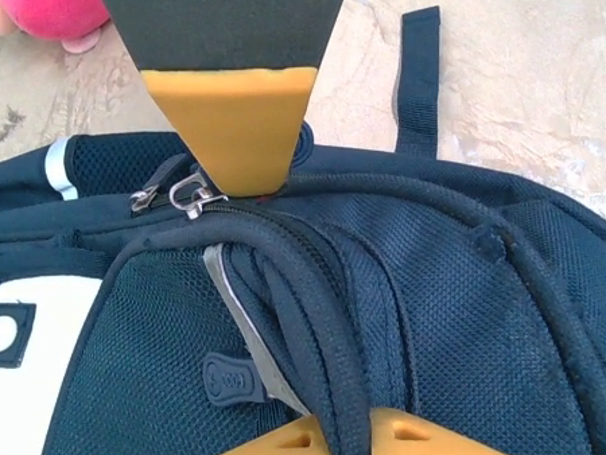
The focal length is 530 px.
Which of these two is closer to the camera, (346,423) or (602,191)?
(346,423)

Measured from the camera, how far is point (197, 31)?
0.101m

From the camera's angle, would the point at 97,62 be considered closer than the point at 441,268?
No

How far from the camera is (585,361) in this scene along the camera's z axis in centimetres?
10.6

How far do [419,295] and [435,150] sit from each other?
0.171 metres

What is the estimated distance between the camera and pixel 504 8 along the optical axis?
31.7cm

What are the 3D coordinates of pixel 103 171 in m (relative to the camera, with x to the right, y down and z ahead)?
(-0.088, -0.024, 0.240)

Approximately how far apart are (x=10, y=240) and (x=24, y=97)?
0.737ft

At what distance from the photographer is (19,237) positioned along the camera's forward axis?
9.11 inches

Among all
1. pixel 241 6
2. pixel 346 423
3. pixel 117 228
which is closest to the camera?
pixel 346 423

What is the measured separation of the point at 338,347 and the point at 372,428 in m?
0.013

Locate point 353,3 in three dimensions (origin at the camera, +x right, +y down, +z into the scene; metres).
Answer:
(0.035, -0.151, 0.356)

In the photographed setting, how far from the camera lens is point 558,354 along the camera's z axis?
4.35 inches

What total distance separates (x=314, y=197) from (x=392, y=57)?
0.197 meters

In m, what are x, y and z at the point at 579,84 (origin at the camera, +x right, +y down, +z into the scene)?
(0.153, -0.079, 0.278)

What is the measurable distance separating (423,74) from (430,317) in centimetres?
21.8

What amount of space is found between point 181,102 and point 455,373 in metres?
0.083

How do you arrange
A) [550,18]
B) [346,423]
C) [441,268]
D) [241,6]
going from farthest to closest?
[550,18]
[441,268]
[241,6]
[346,423]

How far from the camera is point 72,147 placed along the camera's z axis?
0.243 metres

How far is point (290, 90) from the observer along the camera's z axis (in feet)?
0.357

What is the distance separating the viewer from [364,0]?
35.5 centimetres

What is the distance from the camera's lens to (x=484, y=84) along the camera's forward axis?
296 millimetres

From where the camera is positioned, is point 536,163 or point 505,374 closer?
point 505,374
